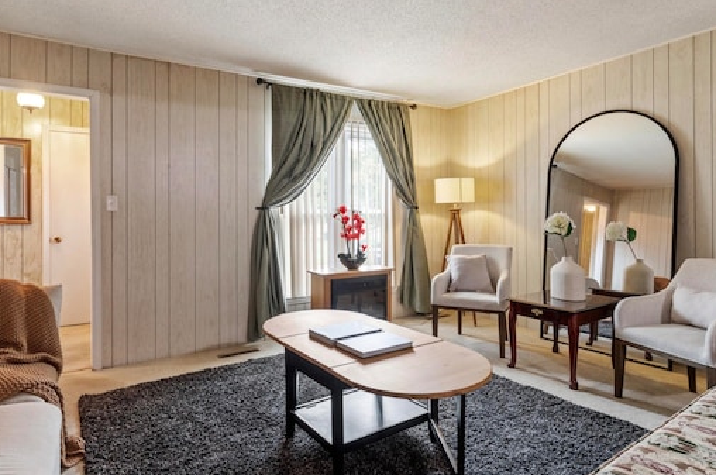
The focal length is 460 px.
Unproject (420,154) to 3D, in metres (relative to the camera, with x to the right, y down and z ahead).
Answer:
(0.68, -0.90, 4.91)

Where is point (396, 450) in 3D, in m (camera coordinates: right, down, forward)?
(0.18, 0.97, 2.14)

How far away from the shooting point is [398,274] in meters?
4.82

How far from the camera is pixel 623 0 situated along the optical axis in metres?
2.53

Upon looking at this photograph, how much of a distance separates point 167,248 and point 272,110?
1443 mm

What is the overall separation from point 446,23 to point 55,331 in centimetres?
279

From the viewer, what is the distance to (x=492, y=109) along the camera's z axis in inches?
180

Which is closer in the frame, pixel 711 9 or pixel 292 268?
pixel 711 9

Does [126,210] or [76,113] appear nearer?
[126,210]

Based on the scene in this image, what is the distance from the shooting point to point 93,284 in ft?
10.6

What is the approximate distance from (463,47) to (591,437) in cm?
254

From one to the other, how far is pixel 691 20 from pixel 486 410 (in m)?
2.66

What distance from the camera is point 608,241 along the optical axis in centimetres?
354

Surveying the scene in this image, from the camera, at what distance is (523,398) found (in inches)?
106

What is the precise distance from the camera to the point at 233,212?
149 inches

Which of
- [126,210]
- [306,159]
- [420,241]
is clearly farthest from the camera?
[420,241]

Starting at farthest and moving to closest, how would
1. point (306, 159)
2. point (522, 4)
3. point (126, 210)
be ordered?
point (306, 159) → point (126, 210) → point (522, 4)

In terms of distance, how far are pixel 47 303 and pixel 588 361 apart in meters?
3.49

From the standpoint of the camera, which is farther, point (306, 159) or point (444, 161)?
point (444, 161)

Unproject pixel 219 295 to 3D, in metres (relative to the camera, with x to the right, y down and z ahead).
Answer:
(-1.14, 0.47, 3.74)

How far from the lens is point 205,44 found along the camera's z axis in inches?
123

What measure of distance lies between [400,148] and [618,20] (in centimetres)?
223

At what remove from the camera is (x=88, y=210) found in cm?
464
